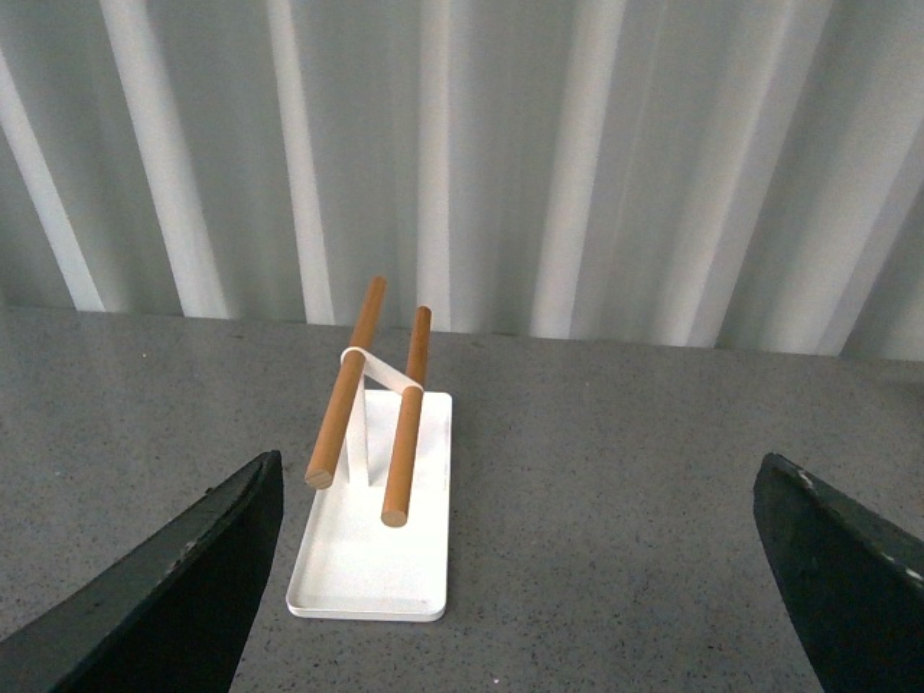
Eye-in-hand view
**lateral delta fingertips to the tray at (x=368, y=579)
Give it in cm. Roughly is fine.**
left: 7 cm

**From this vantage point, how far off is the tray at (x=368, y=579), in cm? Roughly is fine.**
41 cm

